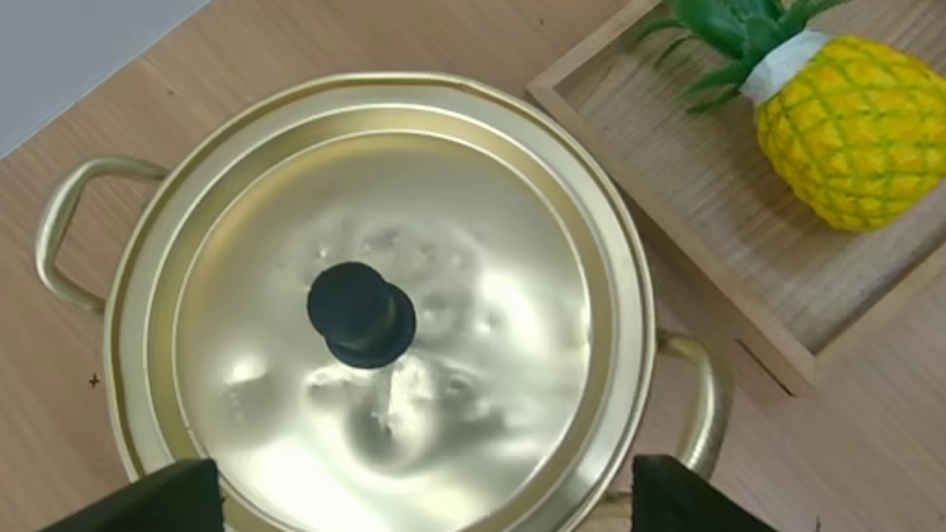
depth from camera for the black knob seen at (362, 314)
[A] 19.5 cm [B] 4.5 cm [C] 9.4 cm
A
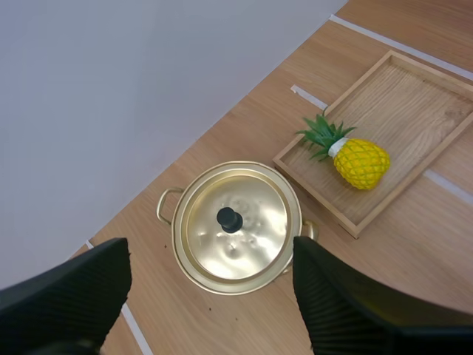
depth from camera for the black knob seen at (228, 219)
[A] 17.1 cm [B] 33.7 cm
B
